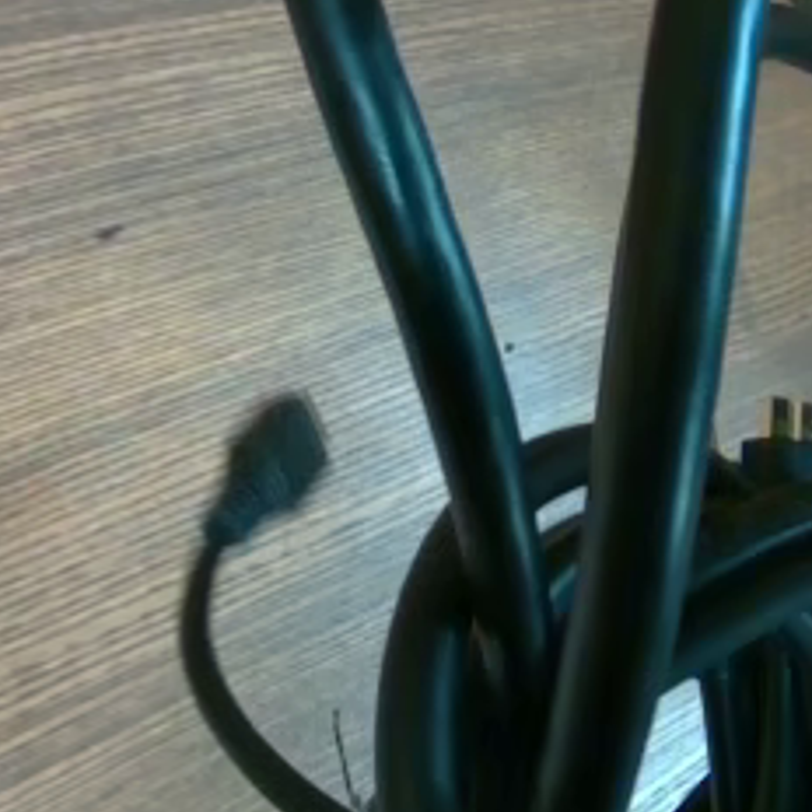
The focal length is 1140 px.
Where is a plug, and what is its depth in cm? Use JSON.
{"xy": [278, 449], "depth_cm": 31.5}
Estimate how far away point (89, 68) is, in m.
0.29
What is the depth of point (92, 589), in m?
0.29
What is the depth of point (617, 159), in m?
0.39
